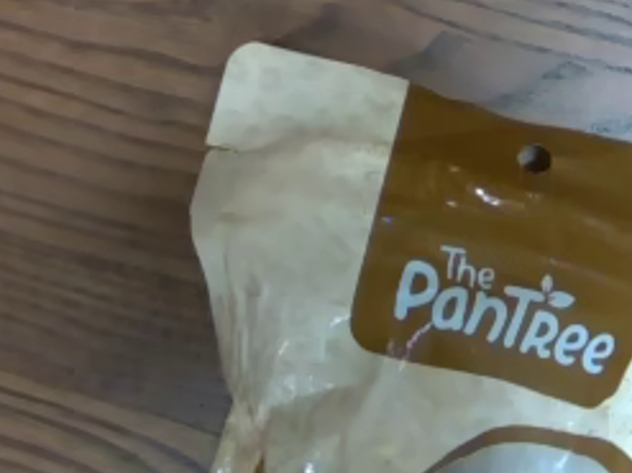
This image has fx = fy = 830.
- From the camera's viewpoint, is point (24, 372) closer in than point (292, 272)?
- no
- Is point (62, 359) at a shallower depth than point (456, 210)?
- no
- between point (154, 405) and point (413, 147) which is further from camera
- Point (154, 405) is farther.
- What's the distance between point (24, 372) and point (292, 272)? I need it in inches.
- That's roughly 3.9 in.
